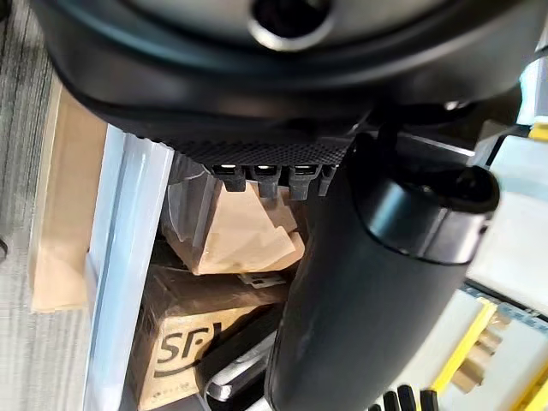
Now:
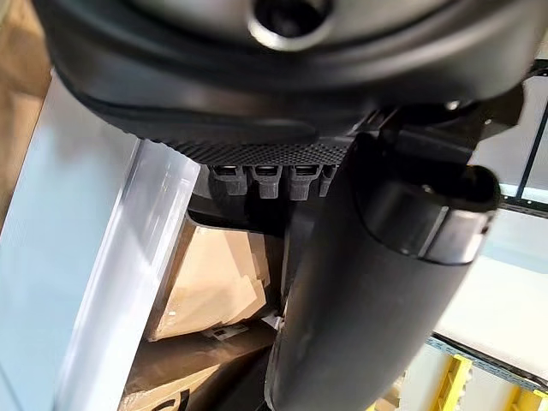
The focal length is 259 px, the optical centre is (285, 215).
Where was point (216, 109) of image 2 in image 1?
on the gripper
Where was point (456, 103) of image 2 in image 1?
on the gripper
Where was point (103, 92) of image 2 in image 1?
on the gripper
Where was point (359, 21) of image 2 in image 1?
on the gripper
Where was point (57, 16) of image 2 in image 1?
on the gripper
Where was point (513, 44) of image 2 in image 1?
on the gripper
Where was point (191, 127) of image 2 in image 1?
on the gripper
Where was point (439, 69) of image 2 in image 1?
on the gripper
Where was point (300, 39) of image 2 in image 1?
on the gripper
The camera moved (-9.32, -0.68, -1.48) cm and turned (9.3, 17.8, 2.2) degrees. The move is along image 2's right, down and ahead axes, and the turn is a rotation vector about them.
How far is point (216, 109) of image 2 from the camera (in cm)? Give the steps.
Same point in image 1: it moves with the camera, so can't triangulate
Estimated depth ≈ 5.6 cm
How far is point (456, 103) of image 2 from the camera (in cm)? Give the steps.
Same point in image 1: it moves with the camera, so can't triangulate
Estimated depth ≈ 5.3 cm
